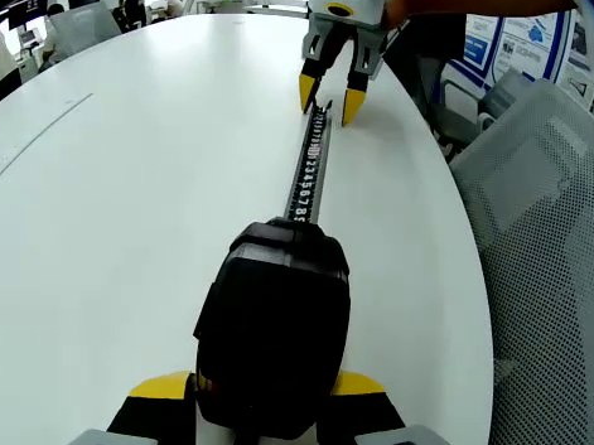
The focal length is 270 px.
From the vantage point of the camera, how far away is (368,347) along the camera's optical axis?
0.15m

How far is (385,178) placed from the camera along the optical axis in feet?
0.85

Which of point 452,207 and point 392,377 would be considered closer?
point 392,377

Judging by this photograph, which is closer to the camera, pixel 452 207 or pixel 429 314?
pixel 429 314

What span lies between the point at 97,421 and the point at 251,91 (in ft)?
1.33

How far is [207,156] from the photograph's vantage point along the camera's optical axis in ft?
0.78

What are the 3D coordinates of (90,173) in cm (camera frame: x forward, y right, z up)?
(20.6, -20.3, 5.4)

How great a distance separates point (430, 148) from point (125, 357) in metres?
0.40

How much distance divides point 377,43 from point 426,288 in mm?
263

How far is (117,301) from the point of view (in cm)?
13.6

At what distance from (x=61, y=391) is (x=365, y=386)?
0.17 metres

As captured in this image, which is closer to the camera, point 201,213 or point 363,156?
point 201,213

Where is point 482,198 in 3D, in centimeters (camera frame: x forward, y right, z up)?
(26.2, 22.1, 3.2)

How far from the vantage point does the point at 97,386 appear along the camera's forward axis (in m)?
0.10

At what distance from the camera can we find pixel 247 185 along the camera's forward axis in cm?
21.8

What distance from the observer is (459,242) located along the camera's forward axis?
21.9 centimetres

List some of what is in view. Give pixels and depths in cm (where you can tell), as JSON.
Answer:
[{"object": "case", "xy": [271, 325], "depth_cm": 6.6}, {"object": "grey mesh chair", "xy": [560, 300]}]

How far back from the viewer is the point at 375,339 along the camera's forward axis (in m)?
0.15
